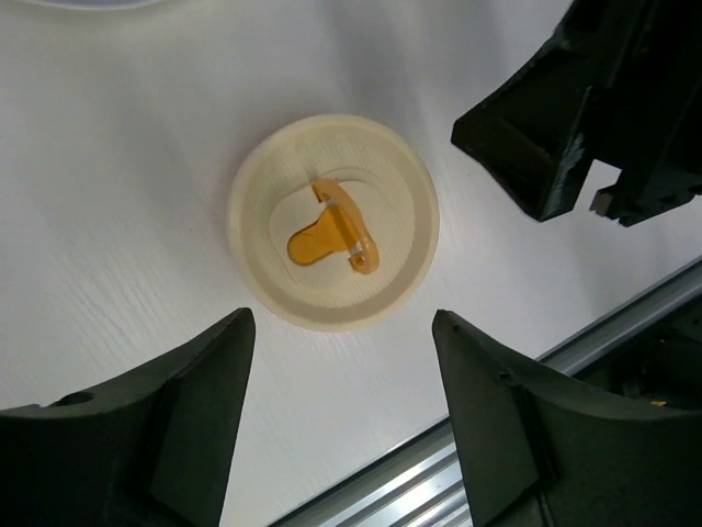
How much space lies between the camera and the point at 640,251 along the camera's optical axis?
0.379 meters

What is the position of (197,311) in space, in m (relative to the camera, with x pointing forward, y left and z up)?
(0.274, 0.099, -0.028)

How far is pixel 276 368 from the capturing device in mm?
296

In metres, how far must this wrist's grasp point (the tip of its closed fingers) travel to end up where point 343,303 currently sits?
0.088

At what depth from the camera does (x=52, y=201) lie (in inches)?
9.42

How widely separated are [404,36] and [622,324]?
308 mm

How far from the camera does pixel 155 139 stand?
0.249 m

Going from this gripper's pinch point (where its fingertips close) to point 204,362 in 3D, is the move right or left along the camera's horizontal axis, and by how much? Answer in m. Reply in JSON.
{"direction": "left", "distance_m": 0.032}

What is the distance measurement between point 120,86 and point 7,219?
0.097 m

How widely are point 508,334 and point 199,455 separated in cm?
30.3

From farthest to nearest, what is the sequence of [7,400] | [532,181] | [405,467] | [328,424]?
1. [405,467]
2. [328,424]
3. [7,400]
4. [532,181]

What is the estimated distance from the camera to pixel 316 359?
304mm

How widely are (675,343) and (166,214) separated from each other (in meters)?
0.431

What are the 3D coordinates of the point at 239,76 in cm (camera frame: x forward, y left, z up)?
(25.7, 6.8, 11.5)

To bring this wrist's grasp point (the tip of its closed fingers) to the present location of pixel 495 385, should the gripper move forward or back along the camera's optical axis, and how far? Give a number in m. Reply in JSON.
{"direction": "back", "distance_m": 0.058}

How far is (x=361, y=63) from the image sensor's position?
27.7 cm

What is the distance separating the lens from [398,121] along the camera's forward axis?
0.291 metres

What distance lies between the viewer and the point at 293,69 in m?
0.265

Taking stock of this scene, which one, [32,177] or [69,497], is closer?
[69,497]

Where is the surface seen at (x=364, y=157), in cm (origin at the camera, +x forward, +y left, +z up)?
(22.5, -0.6, 5.8)

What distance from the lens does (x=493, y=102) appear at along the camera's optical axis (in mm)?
183

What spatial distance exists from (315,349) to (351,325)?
0.072 metres

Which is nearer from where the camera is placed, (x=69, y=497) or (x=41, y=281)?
(x=69, y=497)

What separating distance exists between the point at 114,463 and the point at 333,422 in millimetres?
271

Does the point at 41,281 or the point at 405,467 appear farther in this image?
the point at 405,467

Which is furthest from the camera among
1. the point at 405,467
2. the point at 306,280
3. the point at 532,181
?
the point at 405,467

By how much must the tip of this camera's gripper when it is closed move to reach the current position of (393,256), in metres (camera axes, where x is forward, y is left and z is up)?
(0.090, -0.024, 0.025)
